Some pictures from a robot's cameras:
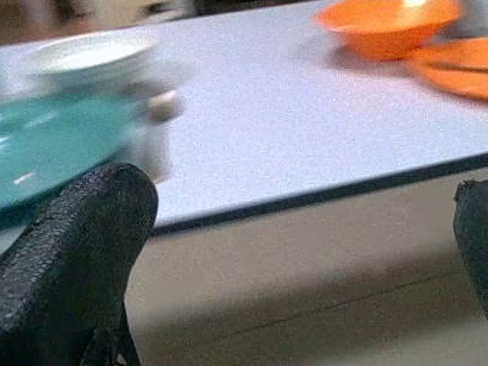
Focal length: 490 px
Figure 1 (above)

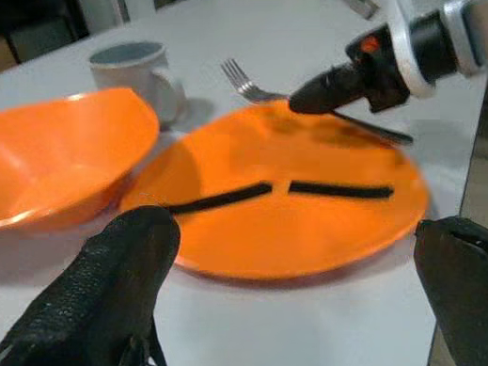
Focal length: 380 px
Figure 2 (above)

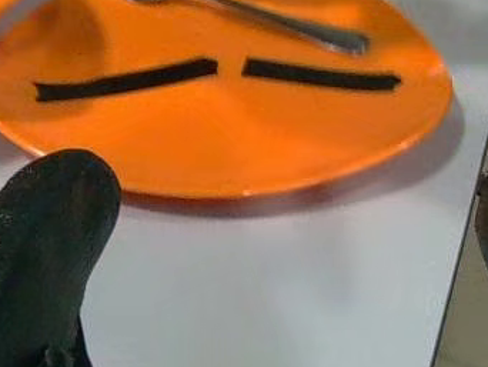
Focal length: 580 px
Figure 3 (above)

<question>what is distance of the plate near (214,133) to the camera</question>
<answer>10.2 inches</answer>
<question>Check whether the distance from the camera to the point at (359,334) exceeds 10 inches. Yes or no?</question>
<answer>no</answer>
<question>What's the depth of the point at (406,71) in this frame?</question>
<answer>11.1 inches</answer>
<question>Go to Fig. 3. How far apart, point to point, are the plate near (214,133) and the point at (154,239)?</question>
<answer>2.3 inches</answer>
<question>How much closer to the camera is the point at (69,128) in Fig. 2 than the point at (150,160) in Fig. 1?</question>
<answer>3.4 inches</answer>
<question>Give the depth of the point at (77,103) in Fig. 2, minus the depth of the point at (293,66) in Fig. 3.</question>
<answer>3.1 inches</answer>
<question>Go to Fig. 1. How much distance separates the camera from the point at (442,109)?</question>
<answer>19.1 inches</answer>
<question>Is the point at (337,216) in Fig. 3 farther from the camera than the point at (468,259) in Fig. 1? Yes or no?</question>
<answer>yes</answer>
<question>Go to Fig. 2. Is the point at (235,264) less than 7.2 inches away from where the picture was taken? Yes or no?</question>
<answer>no</answer>
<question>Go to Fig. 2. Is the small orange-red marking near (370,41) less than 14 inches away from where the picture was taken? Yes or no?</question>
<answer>yes</answer>
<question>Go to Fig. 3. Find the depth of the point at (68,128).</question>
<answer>10.0 inches</answer>
